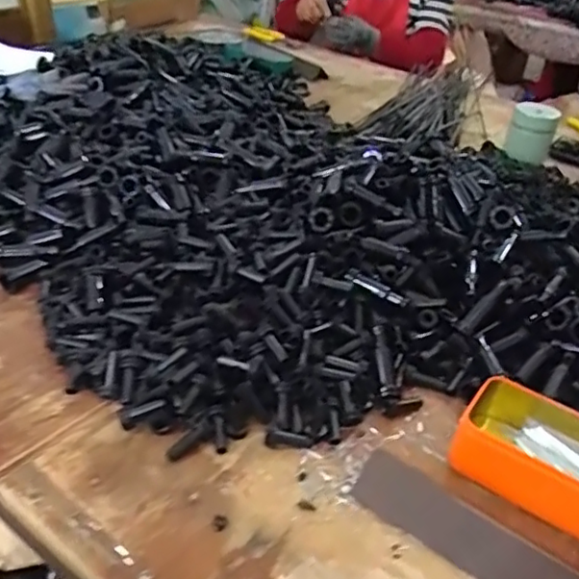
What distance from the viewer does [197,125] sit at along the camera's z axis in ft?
2.60

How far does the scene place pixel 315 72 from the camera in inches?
46.57

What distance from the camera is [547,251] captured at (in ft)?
2.06

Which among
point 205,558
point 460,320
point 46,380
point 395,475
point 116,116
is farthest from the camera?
point 116,116

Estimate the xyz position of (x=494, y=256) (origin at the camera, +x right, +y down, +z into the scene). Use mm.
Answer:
(206, -33, 608)

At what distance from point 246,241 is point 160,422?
195 millimetres

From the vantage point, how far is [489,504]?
0.46m

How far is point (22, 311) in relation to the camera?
1.921ft

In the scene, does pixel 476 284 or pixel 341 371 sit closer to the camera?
pixel 341 371

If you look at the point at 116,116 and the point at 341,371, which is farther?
the point at 116,116

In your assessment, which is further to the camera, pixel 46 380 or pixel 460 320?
pixel 460 320

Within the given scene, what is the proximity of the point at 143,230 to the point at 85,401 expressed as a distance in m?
0.20

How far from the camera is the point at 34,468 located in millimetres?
447

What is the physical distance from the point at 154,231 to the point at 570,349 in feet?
1.34

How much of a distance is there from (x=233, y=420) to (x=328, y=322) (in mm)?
125

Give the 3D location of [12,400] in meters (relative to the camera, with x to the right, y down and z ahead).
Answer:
(-0.227, 0.091, 0.495)

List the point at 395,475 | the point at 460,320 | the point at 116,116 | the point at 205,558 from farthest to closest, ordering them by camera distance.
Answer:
1. the point at 116,116
2. the point at 460,320
3. the point at 395,475
4. the point at 205,558

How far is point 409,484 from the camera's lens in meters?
0.45

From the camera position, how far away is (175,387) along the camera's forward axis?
0.48 metres

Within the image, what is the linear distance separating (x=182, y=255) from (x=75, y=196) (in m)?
0.19

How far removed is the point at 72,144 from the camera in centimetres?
79.1

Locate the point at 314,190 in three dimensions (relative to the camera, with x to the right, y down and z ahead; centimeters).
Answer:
(2.6, -10.5, 64.3)

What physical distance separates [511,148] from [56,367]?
67.4 cm
